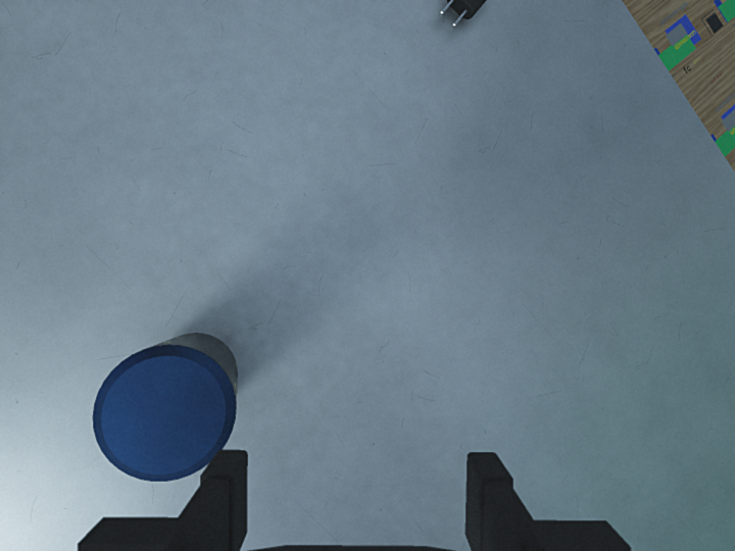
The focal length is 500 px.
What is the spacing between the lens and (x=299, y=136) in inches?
13.80

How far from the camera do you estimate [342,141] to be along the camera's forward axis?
1.175 ft

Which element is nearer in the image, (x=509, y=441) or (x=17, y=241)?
(x=17, y=241)

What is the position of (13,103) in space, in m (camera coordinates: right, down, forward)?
(-0.218, -0.106, 0.307)

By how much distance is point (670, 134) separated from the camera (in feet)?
1.416

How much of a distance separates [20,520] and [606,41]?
1.792 ft

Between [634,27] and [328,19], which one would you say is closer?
[328,19]

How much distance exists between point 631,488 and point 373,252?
0.280 m

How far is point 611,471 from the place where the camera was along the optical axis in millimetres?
393

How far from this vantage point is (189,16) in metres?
0.338

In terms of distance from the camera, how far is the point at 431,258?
368mm

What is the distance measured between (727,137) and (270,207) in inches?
65.04

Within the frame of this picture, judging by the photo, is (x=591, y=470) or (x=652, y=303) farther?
(x=652, y=303)

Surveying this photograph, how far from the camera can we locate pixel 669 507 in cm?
40.4

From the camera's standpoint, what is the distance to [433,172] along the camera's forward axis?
37.4 centimetres

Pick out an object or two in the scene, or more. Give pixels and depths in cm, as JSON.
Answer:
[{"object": "can", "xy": [167, 407], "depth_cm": 19.3}]

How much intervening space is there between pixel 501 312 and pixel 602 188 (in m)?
0.139

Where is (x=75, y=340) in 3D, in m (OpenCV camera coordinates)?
(-0.180, 0.040, 0.306)
